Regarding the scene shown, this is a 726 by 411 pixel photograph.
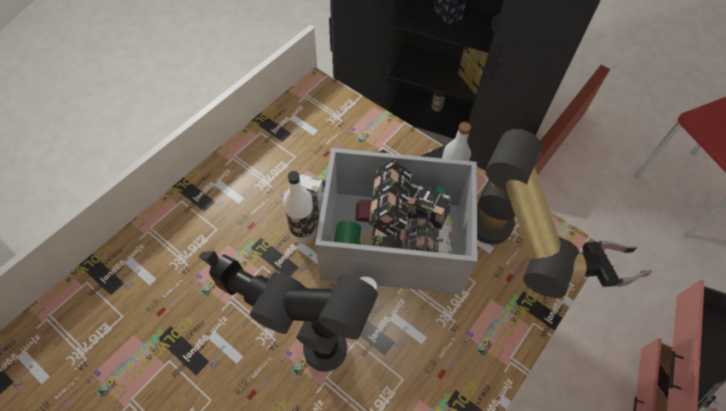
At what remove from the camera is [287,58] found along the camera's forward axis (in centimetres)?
175.0

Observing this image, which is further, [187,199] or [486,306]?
[187,199]

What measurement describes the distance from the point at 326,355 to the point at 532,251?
573 millimetres

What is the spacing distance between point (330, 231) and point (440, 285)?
0.351 m

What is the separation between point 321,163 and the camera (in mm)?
1697

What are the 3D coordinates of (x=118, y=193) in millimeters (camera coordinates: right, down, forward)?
(-682, -32, 1467)

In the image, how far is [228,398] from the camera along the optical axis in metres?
1.320

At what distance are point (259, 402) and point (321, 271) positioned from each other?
0.367 m

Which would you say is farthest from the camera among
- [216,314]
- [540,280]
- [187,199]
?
[187,199]

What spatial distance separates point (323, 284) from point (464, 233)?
1.377 feet

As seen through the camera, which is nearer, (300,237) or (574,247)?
(574,247)

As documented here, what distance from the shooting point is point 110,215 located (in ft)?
4.880

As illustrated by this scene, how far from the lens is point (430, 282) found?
1426mm

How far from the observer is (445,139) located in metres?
2.845

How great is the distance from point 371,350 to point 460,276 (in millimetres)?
307

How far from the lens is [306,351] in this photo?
135.0 cm

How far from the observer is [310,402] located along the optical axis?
1.319 metres

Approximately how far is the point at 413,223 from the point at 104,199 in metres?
0.851

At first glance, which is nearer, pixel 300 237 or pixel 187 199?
pixel 300 237

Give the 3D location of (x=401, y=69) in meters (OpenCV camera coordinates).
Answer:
(0.193, -0.687, 2.659)

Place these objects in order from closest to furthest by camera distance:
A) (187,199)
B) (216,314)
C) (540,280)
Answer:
(540,280) < (216,314) < (187,199)

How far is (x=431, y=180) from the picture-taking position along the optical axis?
151.7 cm

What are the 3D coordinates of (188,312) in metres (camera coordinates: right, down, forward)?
(-0.475, 0.291, 1.433)
